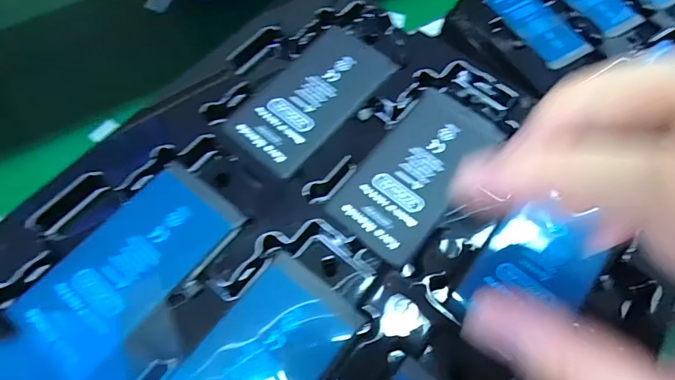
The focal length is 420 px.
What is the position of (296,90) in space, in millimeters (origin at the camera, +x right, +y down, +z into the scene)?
(-20, -48, 205)

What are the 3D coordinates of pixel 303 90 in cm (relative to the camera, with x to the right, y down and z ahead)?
(-1.7, -4.9, 20.5)

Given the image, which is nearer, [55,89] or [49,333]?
[49,333]

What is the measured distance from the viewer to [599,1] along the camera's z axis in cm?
35.5

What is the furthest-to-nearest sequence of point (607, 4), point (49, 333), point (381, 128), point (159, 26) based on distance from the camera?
point (159, 26)
point (607, 4)
point (381, 128)
point (49, 333)

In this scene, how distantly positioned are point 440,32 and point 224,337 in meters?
0.313

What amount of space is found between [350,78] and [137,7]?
0.284 metres

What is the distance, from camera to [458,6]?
0.349 meters

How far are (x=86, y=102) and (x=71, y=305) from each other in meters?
0.276

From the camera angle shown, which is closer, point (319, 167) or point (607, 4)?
point (319, 167)

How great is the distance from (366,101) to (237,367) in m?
0.129

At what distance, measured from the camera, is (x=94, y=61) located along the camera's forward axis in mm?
381

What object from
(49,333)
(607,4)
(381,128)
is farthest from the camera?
(607,4)

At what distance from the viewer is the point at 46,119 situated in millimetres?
359

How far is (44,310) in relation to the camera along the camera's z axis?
0.159m

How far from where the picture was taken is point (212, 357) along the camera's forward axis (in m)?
0.154

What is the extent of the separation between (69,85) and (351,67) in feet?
0.963

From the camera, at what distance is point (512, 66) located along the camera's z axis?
326mm

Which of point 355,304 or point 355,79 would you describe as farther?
point 355,79

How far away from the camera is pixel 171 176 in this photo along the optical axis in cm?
18.3

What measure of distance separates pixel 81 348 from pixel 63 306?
18mm

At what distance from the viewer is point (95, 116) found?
37.6 cm

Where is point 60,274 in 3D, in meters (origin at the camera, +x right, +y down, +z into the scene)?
(-0.108, 0.033, 0.165)
